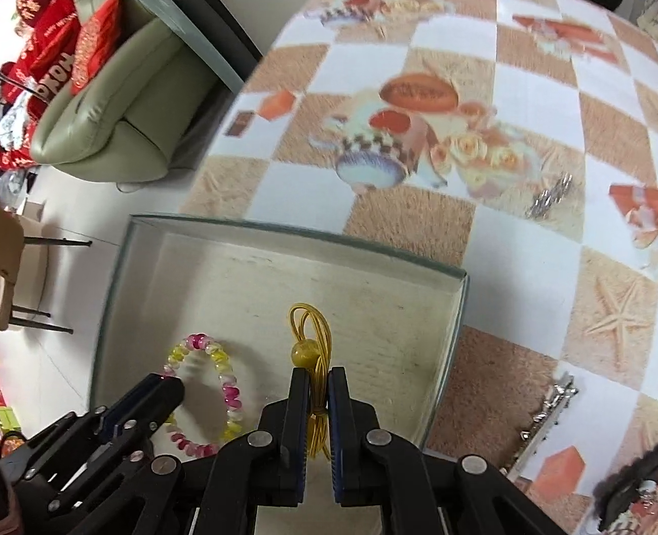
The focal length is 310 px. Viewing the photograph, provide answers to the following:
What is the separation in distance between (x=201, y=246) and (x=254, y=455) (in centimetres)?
16.1

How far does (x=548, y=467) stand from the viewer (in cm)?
10.6

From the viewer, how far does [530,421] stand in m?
0.118

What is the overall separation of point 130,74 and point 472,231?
32.82 inches

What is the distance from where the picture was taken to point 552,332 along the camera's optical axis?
0.411ft

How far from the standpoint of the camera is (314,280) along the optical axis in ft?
0.550

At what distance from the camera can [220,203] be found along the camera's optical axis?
0.206 meters

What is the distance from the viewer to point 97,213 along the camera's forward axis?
48.95 inches

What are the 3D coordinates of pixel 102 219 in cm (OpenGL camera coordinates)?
(-108.8, 26.6, -121.0)

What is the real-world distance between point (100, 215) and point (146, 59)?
969mm

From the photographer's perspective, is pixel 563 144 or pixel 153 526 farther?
pixel 563 144

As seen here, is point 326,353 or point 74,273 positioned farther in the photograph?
point 74,273

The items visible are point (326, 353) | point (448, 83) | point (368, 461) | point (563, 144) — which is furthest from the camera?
point (448, 83)

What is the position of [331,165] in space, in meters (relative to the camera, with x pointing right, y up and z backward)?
(0.002, 0.063, -0.187)

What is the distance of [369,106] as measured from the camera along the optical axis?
19.0 cm

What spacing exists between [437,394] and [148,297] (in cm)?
20.4

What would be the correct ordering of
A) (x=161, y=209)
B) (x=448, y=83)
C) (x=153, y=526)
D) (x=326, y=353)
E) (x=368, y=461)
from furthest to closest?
1. (x=161, y=209)
2. (x=448, y=83)
3. (x=326, y=353)
4. (x=368, y=461)
5. (x=153, y=526)

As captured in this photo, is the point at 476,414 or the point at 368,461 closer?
the point at 368,461

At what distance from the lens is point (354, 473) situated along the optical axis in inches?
2.51

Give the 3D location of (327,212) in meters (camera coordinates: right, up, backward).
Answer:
(-0.001, 0.032, -0.179)

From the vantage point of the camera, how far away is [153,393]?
141mm

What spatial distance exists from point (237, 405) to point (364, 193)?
0.138 meters

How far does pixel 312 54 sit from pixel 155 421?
28.8 cm
